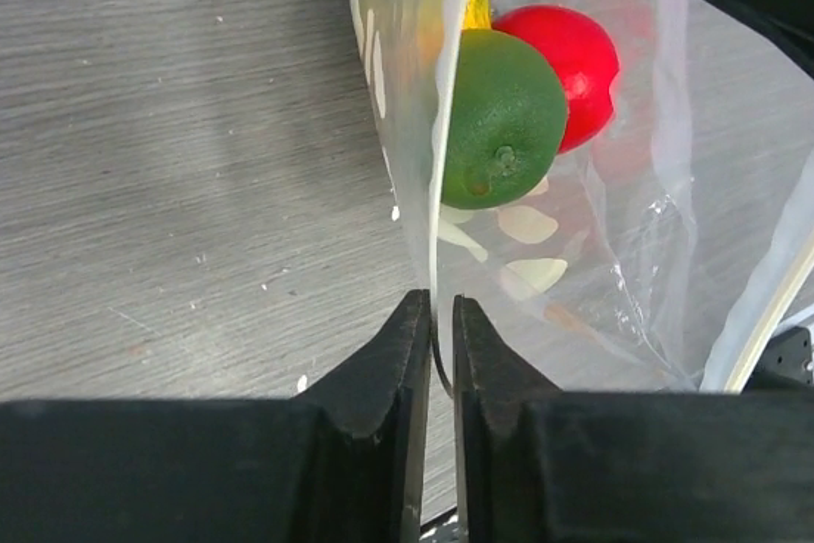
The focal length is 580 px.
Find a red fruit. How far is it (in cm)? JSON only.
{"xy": [572, 43], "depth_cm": 26.8}
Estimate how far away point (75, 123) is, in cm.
24.7
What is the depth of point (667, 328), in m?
0.447
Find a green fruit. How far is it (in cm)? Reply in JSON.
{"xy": [510, 106], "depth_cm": 22.8}
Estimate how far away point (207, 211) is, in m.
0.276
